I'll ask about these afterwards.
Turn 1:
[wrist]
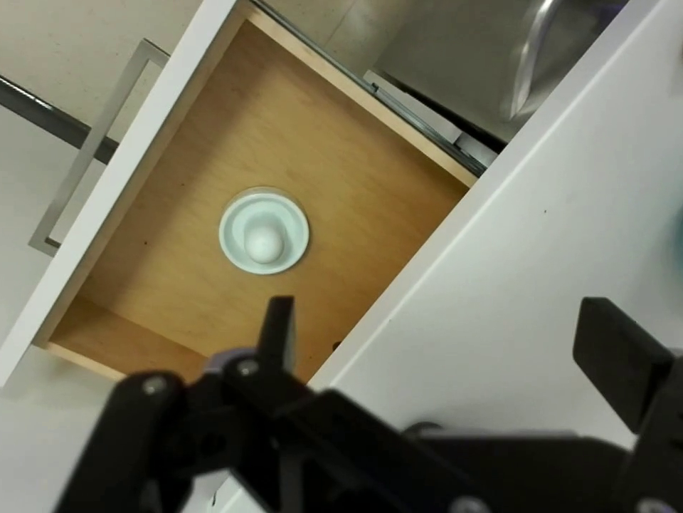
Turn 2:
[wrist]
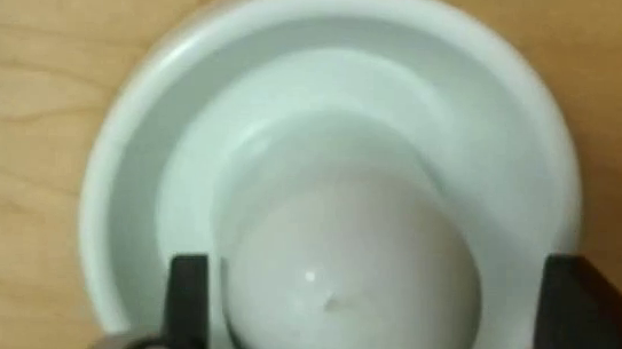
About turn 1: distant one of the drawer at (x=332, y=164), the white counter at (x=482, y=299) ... The drawer
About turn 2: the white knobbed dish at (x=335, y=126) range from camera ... 17 cm
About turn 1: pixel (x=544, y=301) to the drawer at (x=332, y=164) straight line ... 26 cm
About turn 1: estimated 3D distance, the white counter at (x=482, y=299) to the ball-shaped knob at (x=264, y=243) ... 23 cm
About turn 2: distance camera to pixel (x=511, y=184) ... 17 cm
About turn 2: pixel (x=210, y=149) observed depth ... 17 cm
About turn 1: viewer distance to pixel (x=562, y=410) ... 58 cm
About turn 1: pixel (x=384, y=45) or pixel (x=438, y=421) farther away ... Pixel (x=384, y=45)
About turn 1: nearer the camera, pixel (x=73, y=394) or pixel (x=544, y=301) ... Pixel (x=544, y=301)
